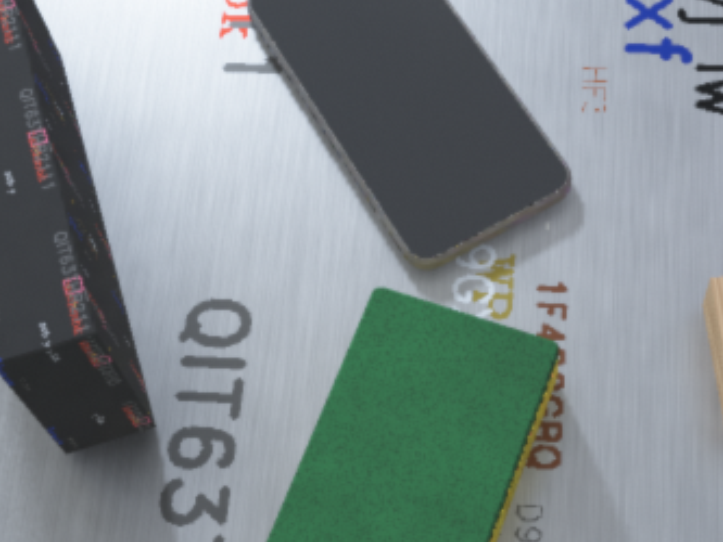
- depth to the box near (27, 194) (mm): 522
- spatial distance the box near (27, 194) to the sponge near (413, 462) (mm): 166
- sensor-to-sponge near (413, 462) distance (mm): 531
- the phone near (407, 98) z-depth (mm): 623
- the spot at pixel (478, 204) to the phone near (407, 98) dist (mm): 58
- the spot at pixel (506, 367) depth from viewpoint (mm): 544
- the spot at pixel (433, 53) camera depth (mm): 632
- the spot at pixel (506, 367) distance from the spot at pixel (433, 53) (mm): 156
